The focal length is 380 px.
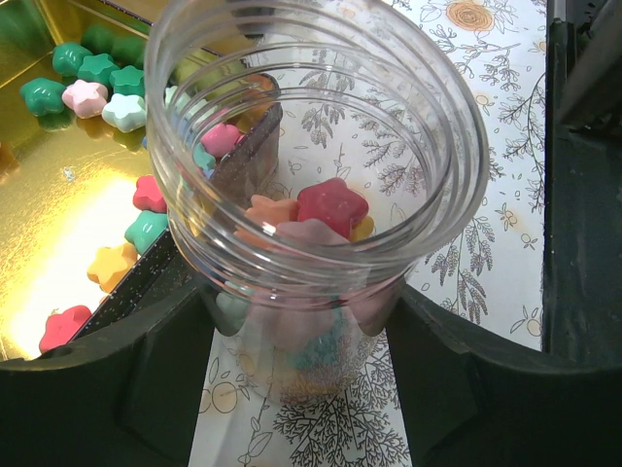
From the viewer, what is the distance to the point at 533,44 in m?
0.30

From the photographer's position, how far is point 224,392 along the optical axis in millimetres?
166

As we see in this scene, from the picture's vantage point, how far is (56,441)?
5.7 centimetres

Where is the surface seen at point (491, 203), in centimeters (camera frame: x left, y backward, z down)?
(-11.2, -22.6, -2.0)

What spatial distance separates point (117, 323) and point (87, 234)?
0.12 m

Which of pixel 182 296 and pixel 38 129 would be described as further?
pixel 38 129

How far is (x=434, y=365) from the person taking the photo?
3.54 inches

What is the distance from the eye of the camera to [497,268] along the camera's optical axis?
207mm

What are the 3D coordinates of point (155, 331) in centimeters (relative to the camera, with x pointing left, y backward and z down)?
(3.5, -8.9, 2.2)

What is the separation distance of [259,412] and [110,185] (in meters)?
0.14

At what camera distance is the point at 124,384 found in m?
0.07

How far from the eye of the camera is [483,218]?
8.69 inches

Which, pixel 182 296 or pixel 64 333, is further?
pixel 64 333

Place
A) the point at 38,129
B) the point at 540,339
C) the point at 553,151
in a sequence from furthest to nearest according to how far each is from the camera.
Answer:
1. the point at 553,151
2. the point at 38,129
3. the point at 540,339

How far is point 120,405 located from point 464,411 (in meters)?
0.07

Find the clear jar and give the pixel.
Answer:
(292, 311)

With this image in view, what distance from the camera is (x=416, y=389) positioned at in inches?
4.12

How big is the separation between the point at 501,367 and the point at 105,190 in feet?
0.67
